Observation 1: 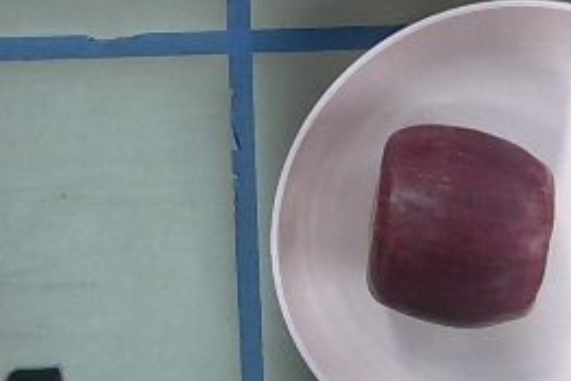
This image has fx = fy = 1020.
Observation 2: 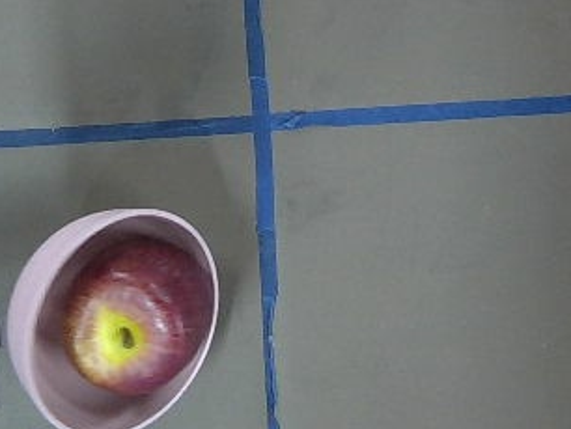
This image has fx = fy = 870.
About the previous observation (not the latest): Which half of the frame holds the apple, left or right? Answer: right
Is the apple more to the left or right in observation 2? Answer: left
